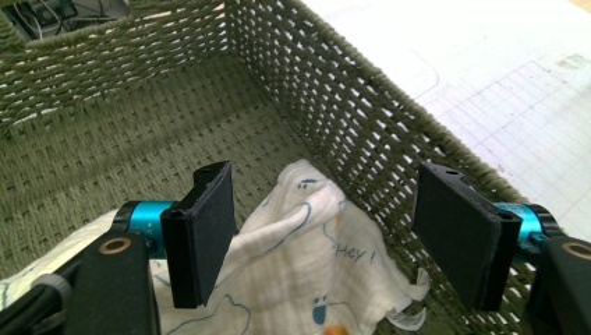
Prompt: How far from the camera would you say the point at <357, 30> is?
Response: approximately 393 mm

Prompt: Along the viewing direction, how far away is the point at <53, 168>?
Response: approximately 246 mm

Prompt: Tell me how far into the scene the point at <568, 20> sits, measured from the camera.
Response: approximately 454 mm

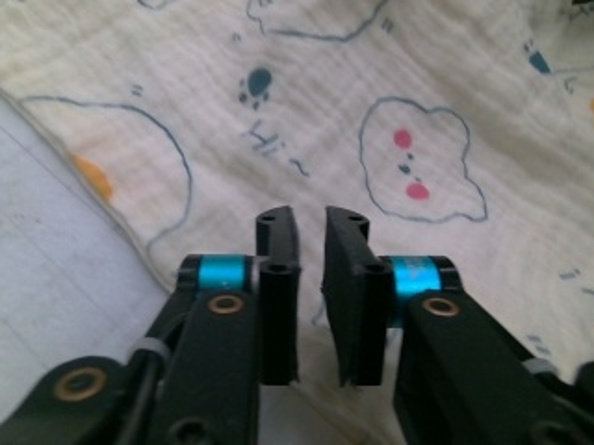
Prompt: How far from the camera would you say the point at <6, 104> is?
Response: approximately 144 mm

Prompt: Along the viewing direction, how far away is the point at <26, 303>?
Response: approximately 111 mm

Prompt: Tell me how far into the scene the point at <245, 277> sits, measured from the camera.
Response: approximately 81 mm

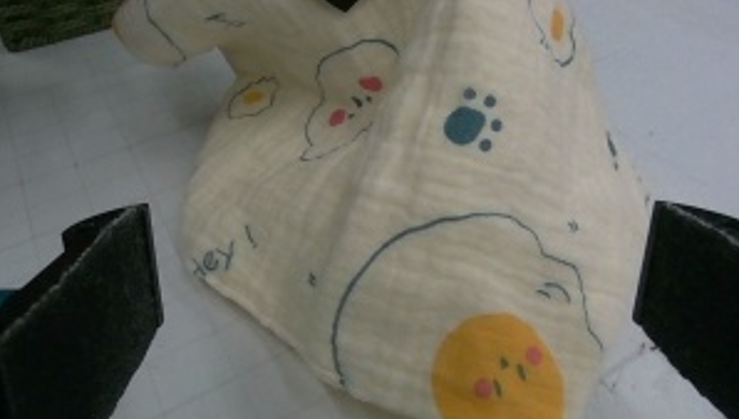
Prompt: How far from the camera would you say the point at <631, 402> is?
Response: approximately 165 mm

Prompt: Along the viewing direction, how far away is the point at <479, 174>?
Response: approximately 143 mm

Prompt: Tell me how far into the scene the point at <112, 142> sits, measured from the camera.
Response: approximately 252 mm

